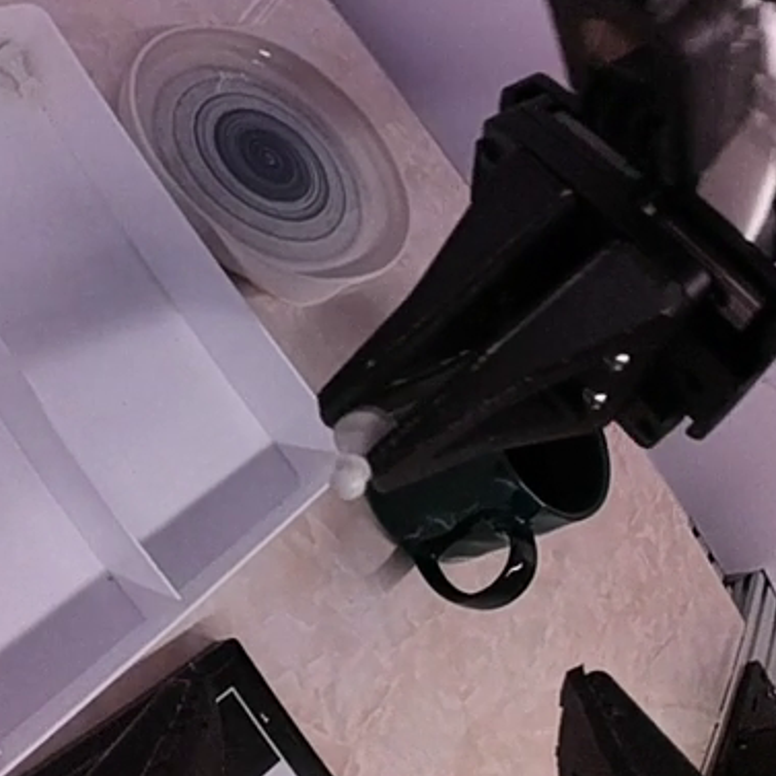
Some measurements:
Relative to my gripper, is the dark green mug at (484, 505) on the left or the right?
Right.
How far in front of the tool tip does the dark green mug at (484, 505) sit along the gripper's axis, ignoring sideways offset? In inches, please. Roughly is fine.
7 inches.
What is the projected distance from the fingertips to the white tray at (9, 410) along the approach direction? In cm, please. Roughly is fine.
14 centimetres.
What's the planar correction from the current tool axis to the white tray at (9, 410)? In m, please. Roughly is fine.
0.13 metres left; 0.04 metres down.
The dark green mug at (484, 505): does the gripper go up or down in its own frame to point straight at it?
Down.
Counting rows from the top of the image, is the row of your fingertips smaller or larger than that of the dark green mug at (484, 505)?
Larger.
